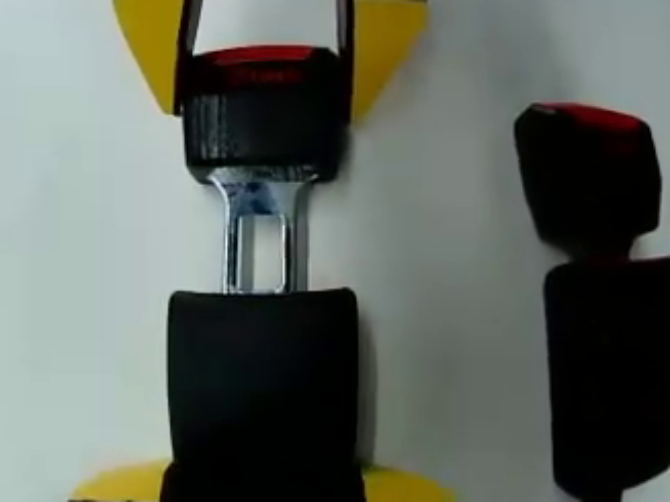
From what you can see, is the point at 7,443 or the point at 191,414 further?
the point at 7,443

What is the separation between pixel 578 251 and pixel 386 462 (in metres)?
0.097

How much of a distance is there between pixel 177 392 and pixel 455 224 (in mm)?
105

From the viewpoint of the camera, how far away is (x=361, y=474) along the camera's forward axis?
0.099 meters

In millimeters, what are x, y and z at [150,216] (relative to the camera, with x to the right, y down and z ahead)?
(-67, -13, 147)

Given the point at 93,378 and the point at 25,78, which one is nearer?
the point at 93,378

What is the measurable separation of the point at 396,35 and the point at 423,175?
0.053m

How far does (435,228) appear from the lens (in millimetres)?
148

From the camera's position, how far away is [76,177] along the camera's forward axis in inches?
5.95

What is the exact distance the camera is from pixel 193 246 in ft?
0.476

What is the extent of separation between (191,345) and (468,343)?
3.48 inches

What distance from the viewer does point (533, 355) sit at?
0.138 meters

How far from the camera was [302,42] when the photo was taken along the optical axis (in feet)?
0.545

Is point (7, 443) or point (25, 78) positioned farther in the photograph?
point (25, 78)

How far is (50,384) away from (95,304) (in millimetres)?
37

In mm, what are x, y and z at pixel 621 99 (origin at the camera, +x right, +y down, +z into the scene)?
(139, -71, 165)

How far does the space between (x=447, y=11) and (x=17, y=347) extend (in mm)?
234

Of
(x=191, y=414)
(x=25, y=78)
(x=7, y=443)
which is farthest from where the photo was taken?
(x=25, y=78)

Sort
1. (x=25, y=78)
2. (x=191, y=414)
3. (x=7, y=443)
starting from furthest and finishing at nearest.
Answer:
(x=25, y=78) > (x=7, y=443) > (x=191, y=414)

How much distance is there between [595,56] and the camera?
0.170m

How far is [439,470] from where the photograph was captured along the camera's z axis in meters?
0.129

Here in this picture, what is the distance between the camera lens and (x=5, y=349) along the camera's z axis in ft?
0.439

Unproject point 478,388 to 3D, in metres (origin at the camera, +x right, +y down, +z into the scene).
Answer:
(0.049, 0.045, 0.135)
